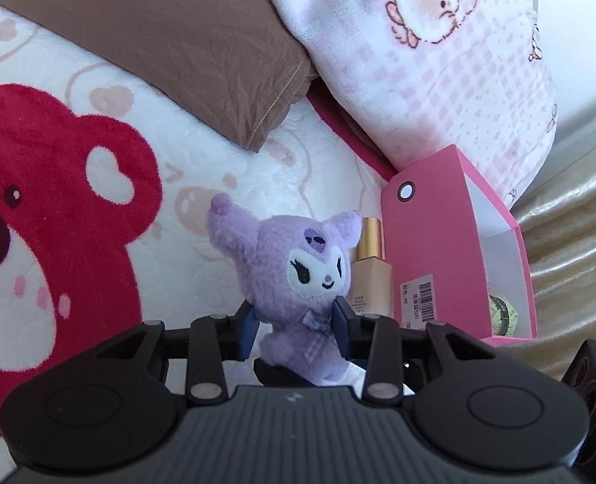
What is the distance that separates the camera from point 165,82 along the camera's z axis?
188 mm

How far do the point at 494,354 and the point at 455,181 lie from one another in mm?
243

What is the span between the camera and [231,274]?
0.662 feet

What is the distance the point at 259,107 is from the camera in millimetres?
223

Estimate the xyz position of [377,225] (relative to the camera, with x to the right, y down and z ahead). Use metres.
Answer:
(0.079, -0.016, 0.292)

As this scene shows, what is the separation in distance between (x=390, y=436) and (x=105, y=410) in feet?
0.19

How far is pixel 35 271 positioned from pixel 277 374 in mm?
142

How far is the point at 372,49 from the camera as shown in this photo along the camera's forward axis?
0.673ft

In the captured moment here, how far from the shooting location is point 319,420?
53mm

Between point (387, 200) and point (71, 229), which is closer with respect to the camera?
point (71, 229)

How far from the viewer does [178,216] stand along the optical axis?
0.19m

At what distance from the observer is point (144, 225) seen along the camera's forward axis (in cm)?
17.1

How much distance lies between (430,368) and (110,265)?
0.541ft

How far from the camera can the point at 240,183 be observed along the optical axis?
22.8 centimetres

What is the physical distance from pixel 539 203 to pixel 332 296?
2.501ft

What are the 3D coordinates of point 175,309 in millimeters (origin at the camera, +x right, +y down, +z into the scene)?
(-74, 41, 169)

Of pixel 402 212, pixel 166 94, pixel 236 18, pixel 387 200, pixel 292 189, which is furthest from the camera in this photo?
pixel 387 200

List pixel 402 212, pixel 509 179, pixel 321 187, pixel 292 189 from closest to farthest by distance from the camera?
pixel 292 189 < pixel 321 187 < pixel 402 212 < pixel 509 179

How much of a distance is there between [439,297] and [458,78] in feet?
0.82

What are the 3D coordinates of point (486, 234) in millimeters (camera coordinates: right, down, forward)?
(338, -11, 463)

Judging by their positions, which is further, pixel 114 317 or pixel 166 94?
pixel 166 94

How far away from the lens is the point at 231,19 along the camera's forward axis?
174mm

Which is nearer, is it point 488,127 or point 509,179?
point 488,127
